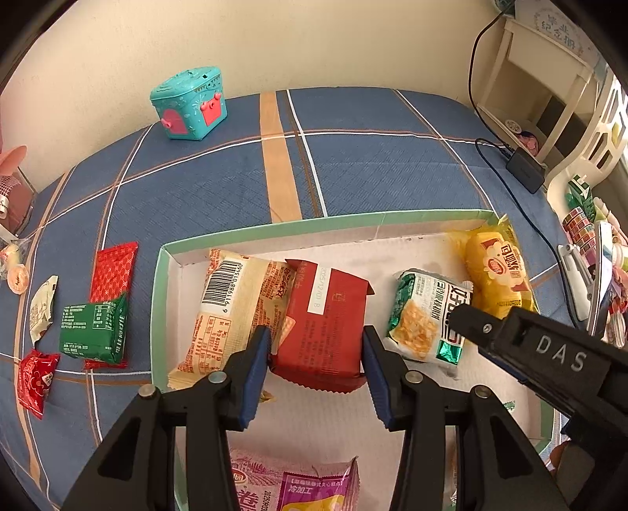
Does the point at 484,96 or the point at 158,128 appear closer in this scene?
the point at 158,128

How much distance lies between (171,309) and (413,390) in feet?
0.528

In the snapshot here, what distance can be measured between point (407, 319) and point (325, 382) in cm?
6.8

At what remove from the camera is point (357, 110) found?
28.3cm

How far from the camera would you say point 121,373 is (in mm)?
138

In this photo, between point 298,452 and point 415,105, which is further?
point 415,105

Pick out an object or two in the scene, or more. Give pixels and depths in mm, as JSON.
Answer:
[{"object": "red packet", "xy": [326, 326], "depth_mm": 104}]

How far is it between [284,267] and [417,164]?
19.6 cm

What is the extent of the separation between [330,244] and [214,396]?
0.466 feet

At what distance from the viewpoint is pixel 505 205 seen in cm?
22.5

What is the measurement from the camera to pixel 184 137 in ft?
0.821

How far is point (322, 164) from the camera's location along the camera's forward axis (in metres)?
0.225

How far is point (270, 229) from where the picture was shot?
0.164 meters

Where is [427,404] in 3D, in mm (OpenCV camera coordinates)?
(35, 41, 60)

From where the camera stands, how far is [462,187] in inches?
8.94

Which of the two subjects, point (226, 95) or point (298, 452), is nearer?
point (298, 452)

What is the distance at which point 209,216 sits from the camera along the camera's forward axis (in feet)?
0.648

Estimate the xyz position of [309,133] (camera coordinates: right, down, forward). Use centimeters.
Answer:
(-0.4, -15.9, 24.9)
